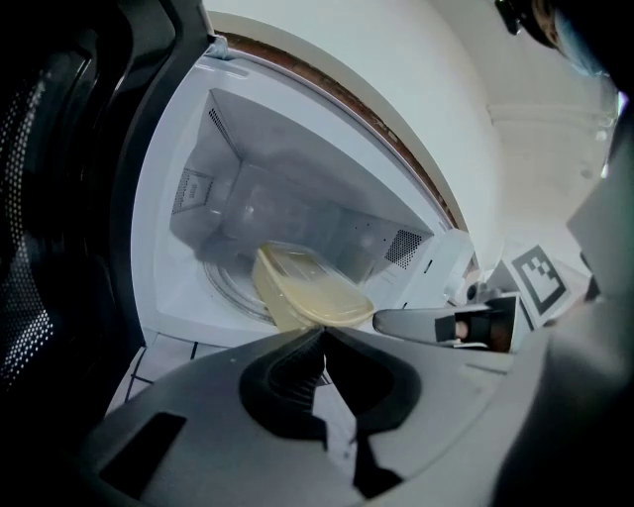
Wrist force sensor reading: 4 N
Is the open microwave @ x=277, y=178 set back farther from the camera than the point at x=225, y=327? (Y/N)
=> Y
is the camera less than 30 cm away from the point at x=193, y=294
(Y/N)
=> Y
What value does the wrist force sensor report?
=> 4 N
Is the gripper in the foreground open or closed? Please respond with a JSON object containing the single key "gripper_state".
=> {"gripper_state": "closed"}
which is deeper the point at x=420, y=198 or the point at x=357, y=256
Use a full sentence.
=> Out of the point at x=420, y=198 and the point at x=357, y=256, the one further from the camera is the point at x=357, y=256.
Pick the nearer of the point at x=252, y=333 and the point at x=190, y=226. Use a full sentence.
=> Of the point at x=252, y=333 and the point at x=190, y=226, nearest the camera position is the point at x=252, y=333.
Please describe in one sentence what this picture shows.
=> A gripper with black fingers is positioned in front of an open white microwave, with a pale yellow, translucent container at the opening.
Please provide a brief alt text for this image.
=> Robotic gripper beside a yellowish container at an open microwave.
